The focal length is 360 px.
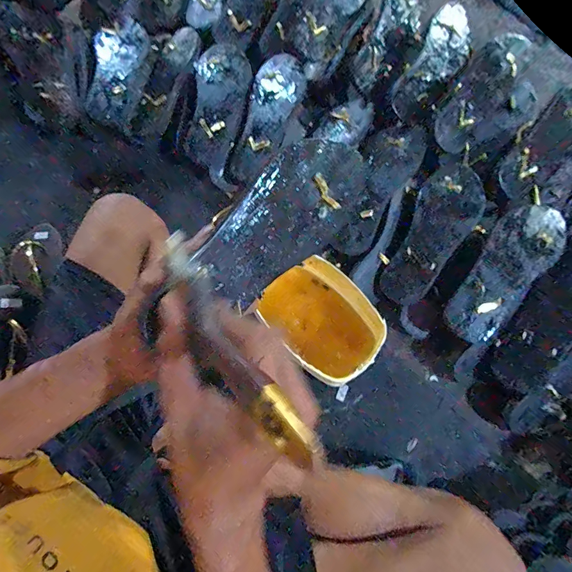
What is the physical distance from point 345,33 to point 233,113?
0.26 m

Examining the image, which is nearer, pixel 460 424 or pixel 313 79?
pixel 460 424

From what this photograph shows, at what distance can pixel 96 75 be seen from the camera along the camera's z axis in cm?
62.0

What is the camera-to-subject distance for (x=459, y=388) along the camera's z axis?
1.747ft

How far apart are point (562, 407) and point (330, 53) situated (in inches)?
26.37

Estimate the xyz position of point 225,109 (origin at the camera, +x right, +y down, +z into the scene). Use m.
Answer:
(-0.104, -0.304, 0.613)

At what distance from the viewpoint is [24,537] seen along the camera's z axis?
0.23 metres

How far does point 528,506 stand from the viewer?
1.441 ft

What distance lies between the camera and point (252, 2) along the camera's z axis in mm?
675

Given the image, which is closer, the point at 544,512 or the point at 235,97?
the point at 544,512

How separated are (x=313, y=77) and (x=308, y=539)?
677 millimetres

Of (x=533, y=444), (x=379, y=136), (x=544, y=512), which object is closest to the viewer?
(x=544, y=512)

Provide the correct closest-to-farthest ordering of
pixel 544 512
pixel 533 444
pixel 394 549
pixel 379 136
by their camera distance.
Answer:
pixel 394 549 → pixel 544 512 → pixel 533 444 → pixel 379 136

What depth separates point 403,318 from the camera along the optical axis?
55.3 centimetres

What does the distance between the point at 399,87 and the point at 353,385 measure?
0.48 meters

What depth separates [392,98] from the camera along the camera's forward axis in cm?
58.6

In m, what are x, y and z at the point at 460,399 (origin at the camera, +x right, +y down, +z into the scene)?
(0.259, 0.168, 0.531)

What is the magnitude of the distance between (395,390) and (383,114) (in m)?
0.45

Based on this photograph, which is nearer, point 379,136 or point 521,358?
point 521,358

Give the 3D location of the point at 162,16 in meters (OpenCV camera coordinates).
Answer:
(-0.236, -0.514, 0.681)

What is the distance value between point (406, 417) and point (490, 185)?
37.3 centimetres

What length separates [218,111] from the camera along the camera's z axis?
0.61 m

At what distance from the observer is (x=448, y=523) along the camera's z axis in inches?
14.49
